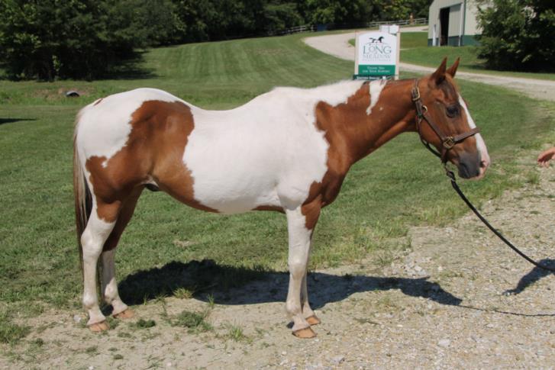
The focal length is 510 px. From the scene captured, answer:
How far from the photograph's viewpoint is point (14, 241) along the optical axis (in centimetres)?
694

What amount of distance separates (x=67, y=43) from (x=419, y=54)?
2637cm

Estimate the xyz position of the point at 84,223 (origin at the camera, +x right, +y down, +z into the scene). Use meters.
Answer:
(-1.84, 0.37, 4.87)

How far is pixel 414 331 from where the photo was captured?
4547 mm

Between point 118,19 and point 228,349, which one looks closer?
point 228,349

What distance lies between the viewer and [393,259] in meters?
6.17

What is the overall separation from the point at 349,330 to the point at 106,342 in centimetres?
214

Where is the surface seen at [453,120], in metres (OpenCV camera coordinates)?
(1.46, -0.54, 4.27)

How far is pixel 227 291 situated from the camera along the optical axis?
549 centimetres

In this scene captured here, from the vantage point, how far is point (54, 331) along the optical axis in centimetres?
462

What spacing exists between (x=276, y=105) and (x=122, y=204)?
1655mm

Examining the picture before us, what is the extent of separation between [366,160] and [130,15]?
3122 cm

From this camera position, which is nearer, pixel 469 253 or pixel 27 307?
pixel 27 307

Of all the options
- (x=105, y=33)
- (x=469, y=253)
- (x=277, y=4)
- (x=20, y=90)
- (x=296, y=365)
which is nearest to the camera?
(x=296, y=365)

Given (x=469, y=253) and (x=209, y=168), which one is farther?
(x=469, y=253)

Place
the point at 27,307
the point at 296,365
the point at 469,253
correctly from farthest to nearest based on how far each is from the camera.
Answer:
1. the point at 469,253
2. the point at 27,307
3. the point at 296,365

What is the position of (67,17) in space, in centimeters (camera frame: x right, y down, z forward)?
(-1380, -1099, 3366)

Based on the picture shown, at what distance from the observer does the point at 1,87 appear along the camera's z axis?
1211 inches

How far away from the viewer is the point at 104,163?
14.6 ft

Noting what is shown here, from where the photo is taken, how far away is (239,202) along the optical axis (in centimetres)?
441

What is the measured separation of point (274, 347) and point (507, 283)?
9.11 ft

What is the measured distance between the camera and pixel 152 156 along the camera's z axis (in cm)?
446

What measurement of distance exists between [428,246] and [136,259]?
368 cm
